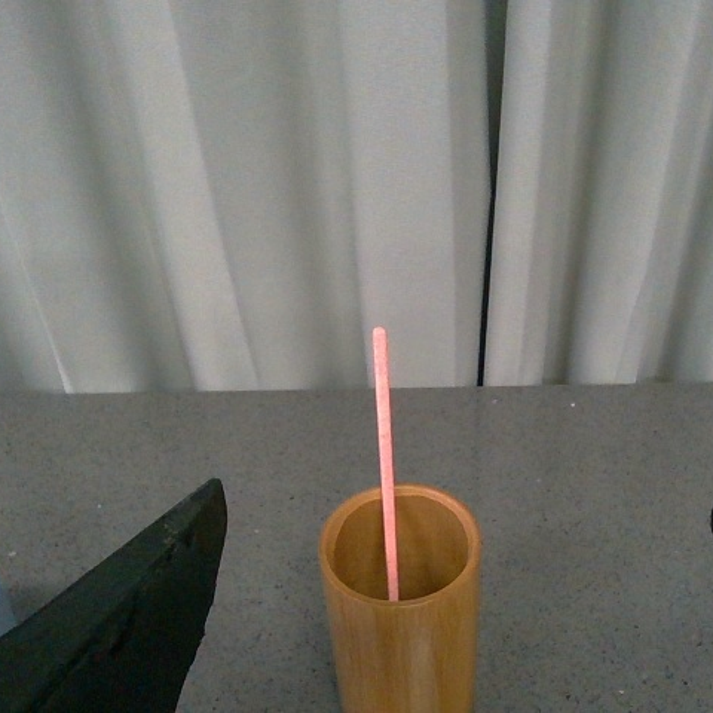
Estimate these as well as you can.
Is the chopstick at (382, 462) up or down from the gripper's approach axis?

down

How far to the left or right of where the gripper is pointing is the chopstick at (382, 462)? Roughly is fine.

left 2 cm

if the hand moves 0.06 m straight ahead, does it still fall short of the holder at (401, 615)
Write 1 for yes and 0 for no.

1

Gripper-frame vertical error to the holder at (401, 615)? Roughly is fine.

down 16 cm

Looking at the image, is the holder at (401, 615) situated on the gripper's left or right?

left

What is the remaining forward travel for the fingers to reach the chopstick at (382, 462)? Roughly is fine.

around 17 cm

